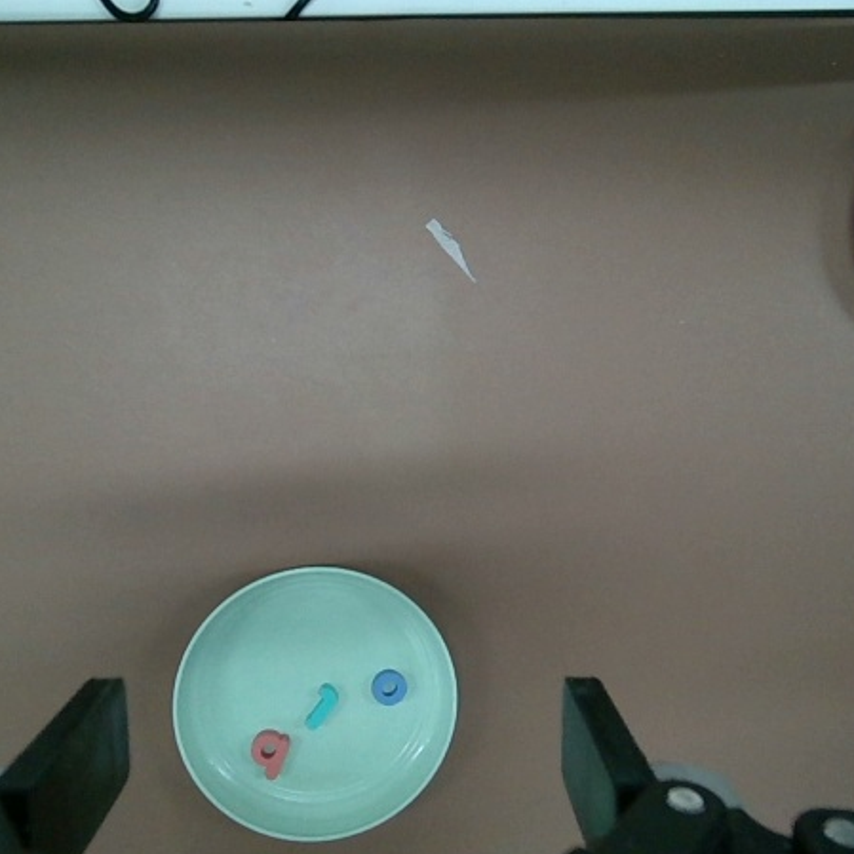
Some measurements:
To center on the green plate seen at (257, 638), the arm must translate left.
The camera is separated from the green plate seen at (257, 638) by 20.7 inches.
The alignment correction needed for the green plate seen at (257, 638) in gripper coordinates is 3.5 inches left and 5.1 inches down.
